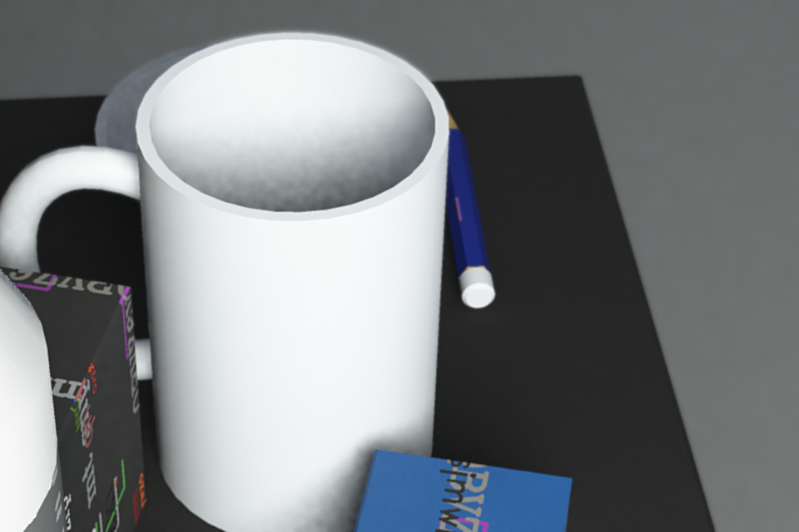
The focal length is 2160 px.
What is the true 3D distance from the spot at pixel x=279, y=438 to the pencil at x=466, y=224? about 12.4 cm
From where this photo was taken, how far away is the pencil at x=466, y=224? about 59.8 cm
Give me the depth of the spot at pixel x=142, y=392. about 55.6 cm
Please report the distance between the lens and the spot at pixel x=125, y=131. about 61.7 cm
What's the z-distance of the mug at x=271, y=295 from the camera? about 46.7 cm
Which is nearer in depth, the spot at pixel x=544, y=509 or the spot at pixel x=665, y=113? the spot at pixel x=544, y=509
